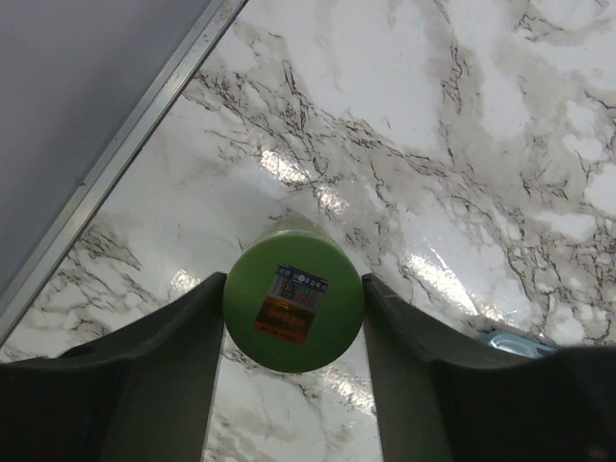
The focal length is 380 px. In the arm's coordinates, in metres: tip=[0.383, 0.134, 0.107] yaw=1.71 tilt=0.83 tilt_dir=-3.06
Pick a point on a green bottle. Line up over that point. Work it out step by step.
Green bottle: pixel (294, 291)
Where the gripper would land: (294, 283)
Offset right in the image: about -0.001 m
Offset up in the image: about 0.000 m
Image right, in the arm's axes = (cos(yaw), sin(yaw)) = (cos(1.71), sin(1.71)) = (-0.139, 0.990)
Image up, in the arm's axes = (-sin(yaw), cos(yaw)) = (-0.990, -0.139)
Move = offset right * image right + offset up * image up = -0.001 * (-0.139, 0.990) + 0.000 * (-0.990, -0.139) = (0.000, -0.001) m
Target = tip + move = (0.383, 0.134) + (0.000, -0.001) = (0.383, 0.133) m
Length of the move = sqrt(0.000^2 + (-0.001)^2) = 0.001 m
Lined up to begin with (within 0.02 m)? 0.001 < 0.02, so yes
